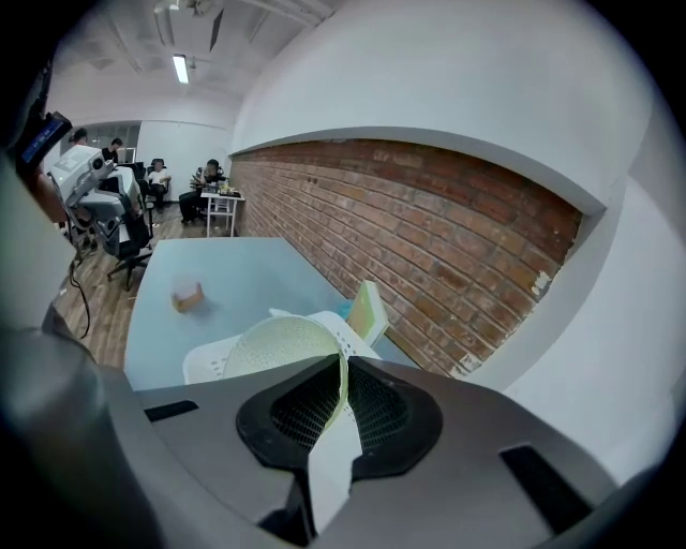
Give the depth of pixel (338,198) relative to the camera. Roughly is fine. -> 29 inches.
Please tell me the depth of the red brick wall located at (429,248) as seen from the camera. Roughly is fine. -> 19 inches.
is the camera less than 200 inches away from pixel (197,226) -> Yep.
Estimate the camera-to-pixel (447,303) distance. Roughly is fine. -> 18 inches.
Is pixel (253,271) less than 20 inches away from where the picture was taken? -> Nope.
